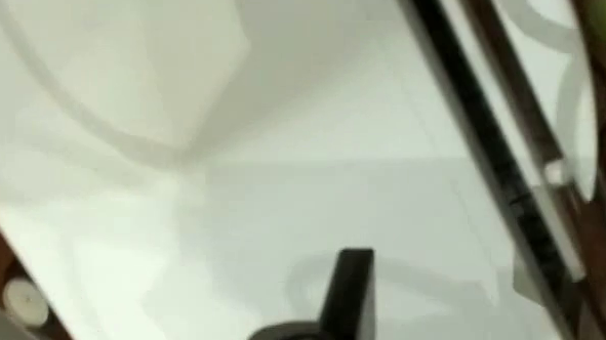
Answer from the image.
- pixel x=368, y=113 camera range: 27.1 cm
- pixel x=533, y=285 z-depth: 26.8 cm
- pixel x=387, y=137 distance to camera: 27.1 cm
